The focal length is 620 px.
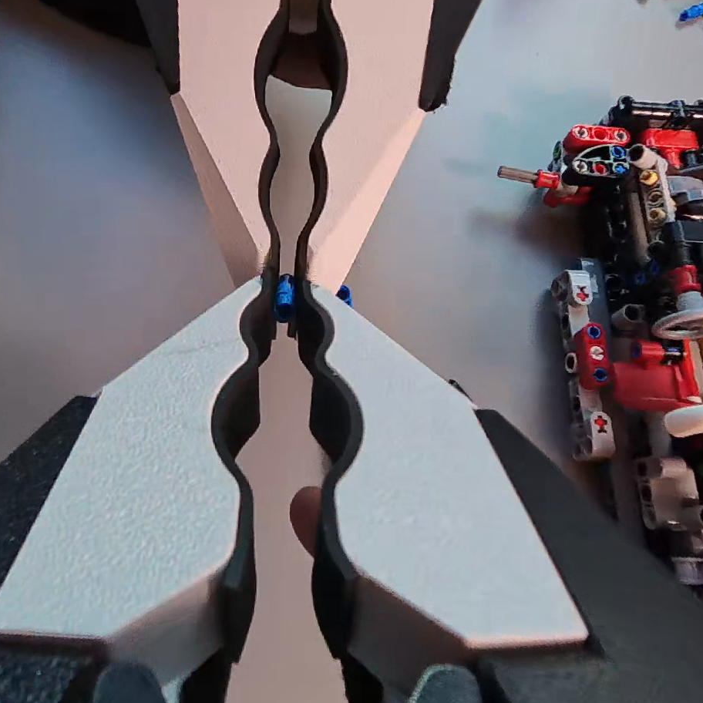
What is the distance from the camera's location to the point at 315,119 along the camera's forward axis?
0.875 feet

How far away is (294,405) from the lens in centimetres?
22.6

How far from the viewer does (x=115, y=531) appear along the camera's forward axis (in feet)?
0.237

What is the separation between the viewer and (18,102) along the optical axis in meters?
0.244

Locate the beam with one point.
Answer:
[283,297]

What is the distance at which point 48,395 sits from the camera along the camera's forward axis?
211 millimetres

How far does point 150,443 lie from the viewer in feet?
0.279

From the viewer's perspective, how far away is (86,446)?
0.084 m

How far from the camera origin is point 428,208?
0.861 ft
